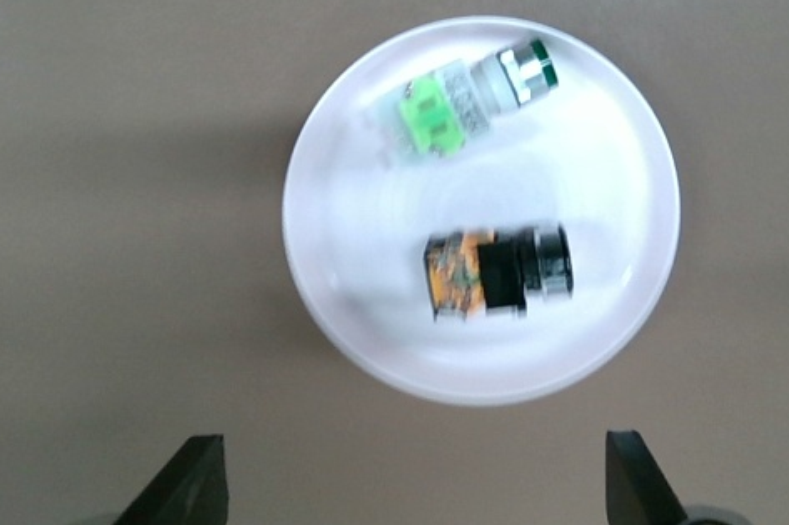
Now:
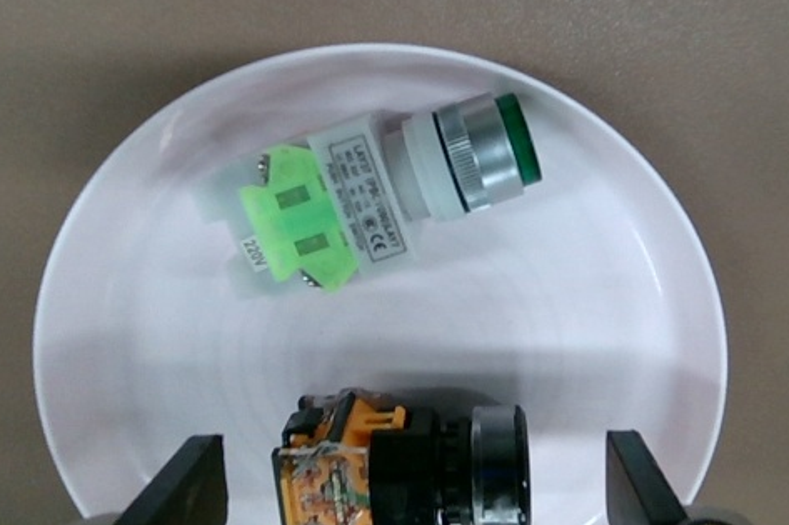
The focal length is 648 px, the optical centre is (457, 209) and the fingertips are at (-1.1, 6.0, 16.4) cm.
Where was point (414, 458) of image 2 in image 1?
[503, 253]
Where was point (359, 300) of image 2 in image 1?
[461, 171]
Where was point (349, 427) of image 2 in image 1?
[463, 243]
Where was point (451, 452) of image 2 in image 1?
[523, 249]
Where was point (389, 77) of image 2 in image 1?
[469, 37]
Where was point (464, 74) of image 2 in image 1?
[510, 31]
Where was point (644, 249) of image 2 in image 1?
[625, 128]
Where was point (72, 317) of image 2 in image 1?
[302, 189]
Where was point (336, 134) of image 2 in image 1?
[447, 68]
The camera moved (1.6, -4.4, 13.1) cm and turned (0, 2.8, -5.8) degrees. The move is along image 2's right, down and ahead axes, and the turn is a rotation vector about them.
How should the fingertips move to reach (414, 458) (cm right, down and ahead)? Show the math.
Match in image 1: (503, 253)
Lens distortion: small
With the camera's turn undone = (503, 253) rotated by (0, -2.8, 5.8) degrees = (467, 256)
Disparity in y = 256 - 458 = -202 px
Pixels from centre = 256 - 209 = 47 px
Depth = (focal length * move down - pixels from centre * move ahead) / disparity = (648 * (-4.4) - 47 * 13.1) / (-202) = (-2851.2 - 615.7) / (-202) = -3466.9 / (-202) = 17.2 cm
Right of the camera = (x - centre x) * depth / focal length = (414 - 457) * 17.2 / 648 = -1.1 cm
Down from the camera = (y - centre y) * depth / focal length = (458 - 209) * 17.2 / 648 = 6.6 cm
From the fingertips = (right, down, depth) - fingertips = (-1.1, 6.6, 17.2) - (-1.1, 6.0, 16.4) = (0.0, 0.6, 0.8) cm
If I closed now, would that point be between the fingertips? maybe
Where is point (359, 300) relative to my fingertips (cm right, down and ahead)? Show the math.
Match in image 1: (461, 171)
Lens distortion: small
With the camera's turn undone = (461, 171) rotated by (0, -2.8, 5.8) degrees = (433, 170)
Disparity in y = 170 - 300 = -130 px
Pixels from centre = 170 - 209 = -39 px
Depth = (focal length * move down - pixels from centre * move ahead) / disparity = (648 * (-4.4) - (-39) * 13.1) / (-130) = (-2851.2 - (-510.9)) / (-130) = -2340.3 / (-130) = 18.0 cm
Right of the camera = (x - centre x) * depth / focal length = (359 - 457) * 18.0 / 648 = -2.7 cm
Down from the camera = (y - centre y) * depth / focal length = (300 - 209) * 18.0 / 648 = 2.5 cm
From the fingertips = (right, down, depth) - fingertips = (-2.7, 2.5, 18.0) - (-1.1, 6.0, 16.4) = (-1.6, -3.5, 1.6) cm
If I closed now, would that point be between the fingertips? no
